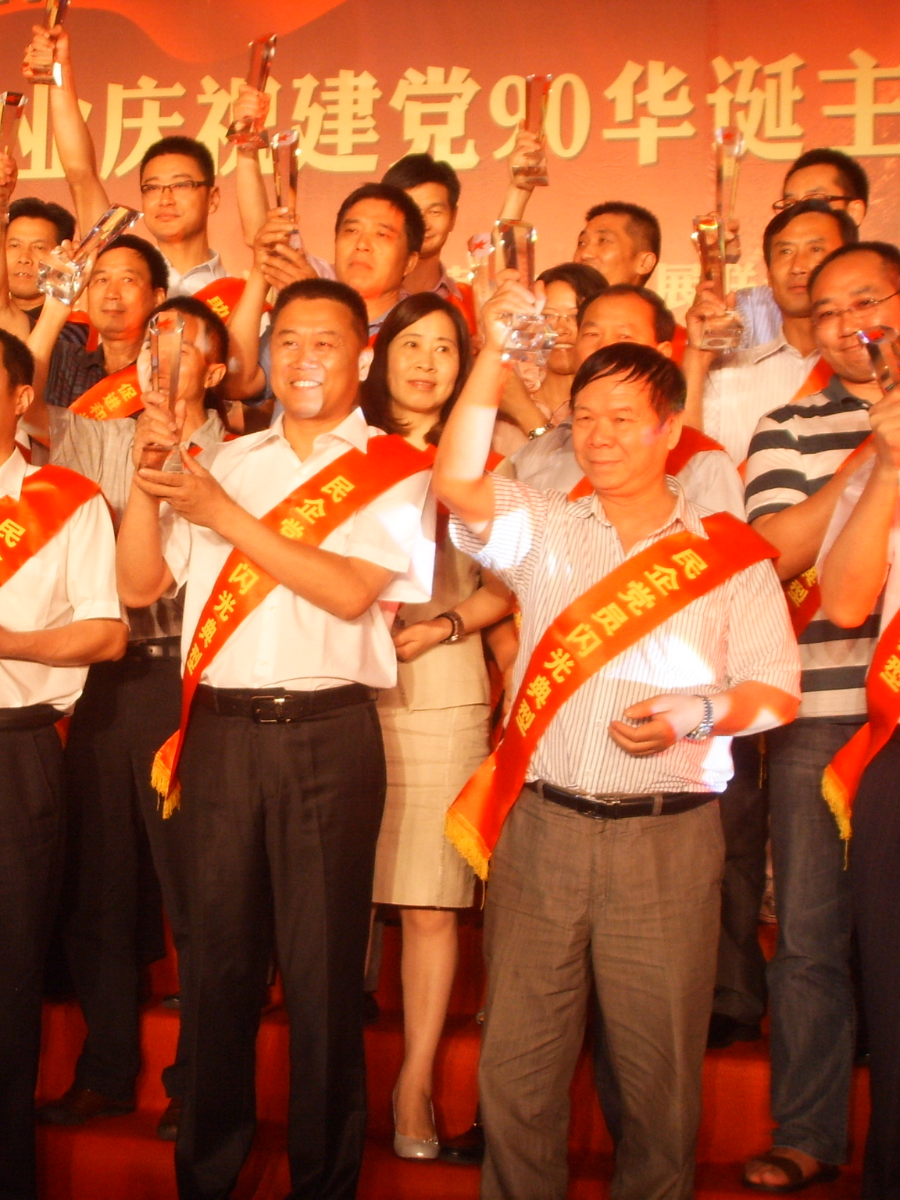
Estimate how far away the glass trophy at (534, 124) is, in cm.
485.0
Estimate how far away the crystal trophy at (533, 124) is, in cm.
485.0
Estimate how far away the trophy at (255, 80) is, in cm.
475.0
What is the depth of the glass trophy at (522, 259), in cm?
350.0
